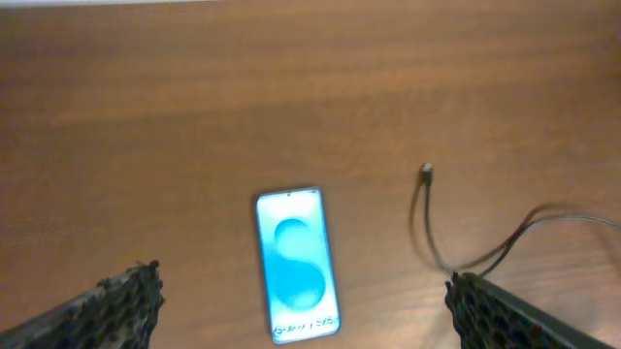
- How far across, left or right, is the phone located at (x=303, y=305) from the jaws?
- left: 0.3 inches
- Give the along-axis distance from the fingertip plane to the phone located at (x=303, y=305).
- 6.9 inches
